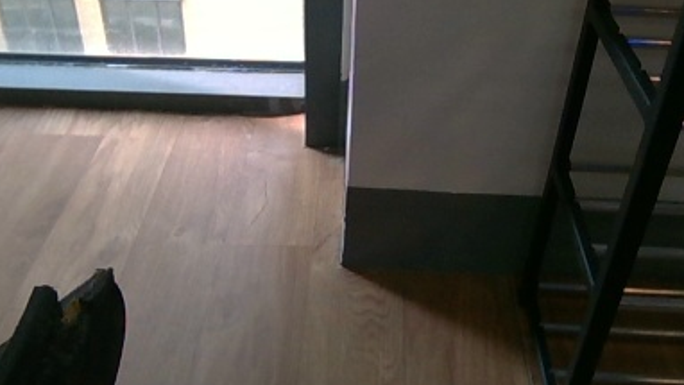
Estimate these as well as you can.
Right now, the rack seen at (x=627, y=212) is 42.8 cm from the gripper tips.
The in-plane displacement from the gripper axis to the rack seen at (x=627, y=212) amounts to 18.7 cm right and 21.3 cm down.
